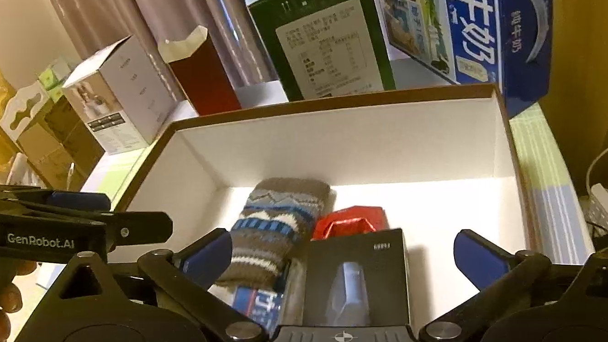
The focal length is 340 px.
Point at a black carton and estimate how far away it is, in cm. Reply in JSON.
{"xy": [357, 281], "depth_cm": 24.2}
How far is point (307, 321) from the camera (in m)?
0.23
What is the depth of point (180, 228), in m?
0.36
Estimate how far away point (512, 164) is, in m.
0.20
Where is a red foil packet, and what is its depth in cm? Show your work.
Pixel: (350, 220)
Edge pixels: (315, 226), (386, 215)
Apparent size = sqrt((386 - 315)^2 + (226 - 215)^2) = 72 px
Real size ≈ 6.7 cm
Depth = focal length * real size / apparent size = 340 * 6.7 / 72 = 31.6 cm
